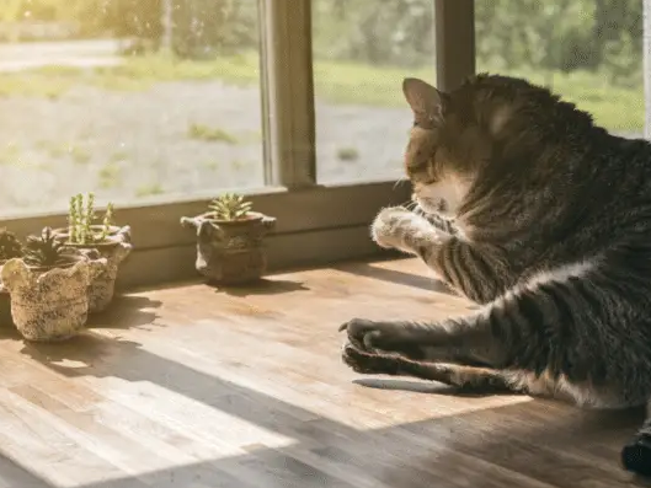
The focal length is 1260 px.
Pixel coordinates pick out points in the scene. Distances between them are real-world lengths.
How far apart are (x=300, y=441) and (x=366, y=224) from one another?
1.63 metres

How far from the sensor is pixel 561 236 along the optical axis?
7.48ft

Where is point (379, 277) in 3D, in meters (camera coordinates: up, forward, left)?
(-0.08, 3.14, -0.13)

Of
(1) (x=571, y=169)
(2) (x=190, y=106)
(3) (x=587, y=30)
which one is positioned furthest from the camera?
(3) (x=587, y=30)

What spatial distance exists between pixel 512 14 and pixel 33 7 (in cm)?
143

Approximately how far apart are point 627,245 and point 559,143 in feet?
1.20

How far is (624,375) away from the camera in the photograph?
1.95 meters

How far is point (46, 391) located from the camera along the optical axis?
7.02 ft

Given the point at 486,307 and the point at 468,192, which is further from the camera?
the point at 468,192

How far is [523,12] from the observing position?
3680 mm

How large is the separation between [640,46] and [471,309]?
5.19ft

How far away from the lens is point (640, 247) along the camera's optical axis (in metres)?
2.08

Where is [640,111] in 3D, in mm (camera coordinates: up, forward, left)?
(418, 3958, -991)

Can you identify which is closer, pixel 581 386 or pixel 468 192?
pixel 581 386

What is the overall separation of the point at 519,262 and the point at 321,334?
1.44ft

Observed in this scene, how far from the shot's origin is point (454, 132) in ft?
8.26

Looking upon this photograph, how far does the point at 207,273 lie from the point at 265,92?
57 centimetres

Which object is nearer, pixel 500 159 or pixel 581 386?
pixel 581 386

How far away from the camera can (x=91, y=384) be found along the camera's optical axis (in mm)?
2189

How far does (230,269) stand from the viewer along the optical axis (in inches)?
117

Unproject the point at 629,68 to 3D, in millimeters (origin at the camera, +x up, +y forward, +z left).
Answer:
(548, 3914, -946)

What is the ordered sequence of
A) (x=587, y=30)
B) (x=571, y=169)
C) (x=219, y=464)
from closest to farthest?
(x=219, y=464) → (x=571, y=169) → (x=587, y=30)

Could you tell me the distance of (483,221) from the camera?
2418 millimetres
